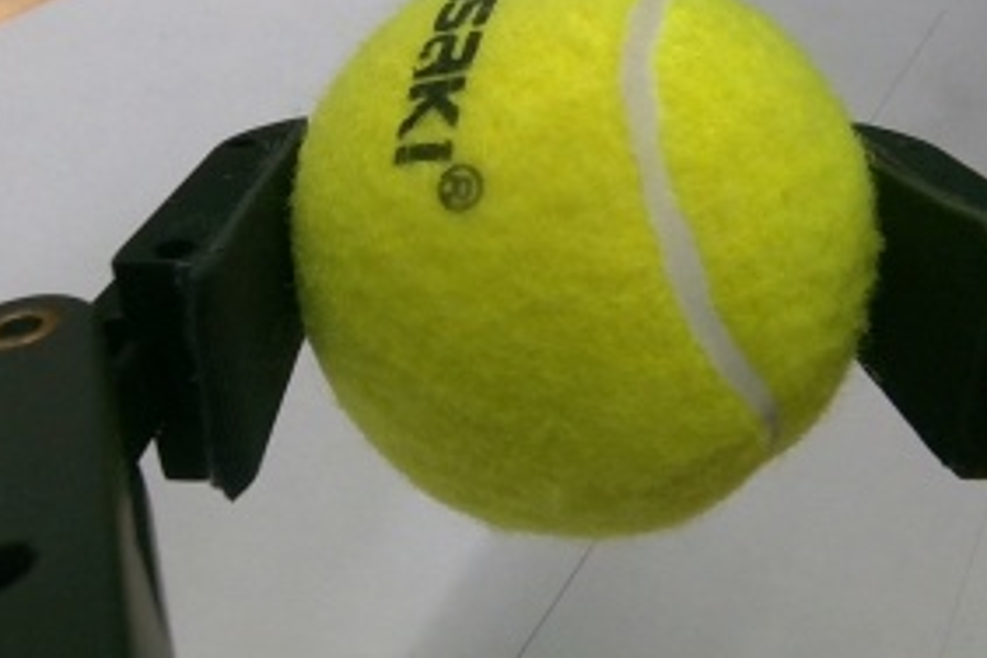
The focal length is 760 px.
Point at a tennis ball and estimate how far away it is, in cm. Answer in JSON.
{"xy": [586, 236], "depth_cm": 7.1}
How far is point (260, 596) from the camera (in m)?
0.190
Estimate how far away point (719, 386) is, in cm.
7.4
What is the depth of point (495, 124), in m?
0.074
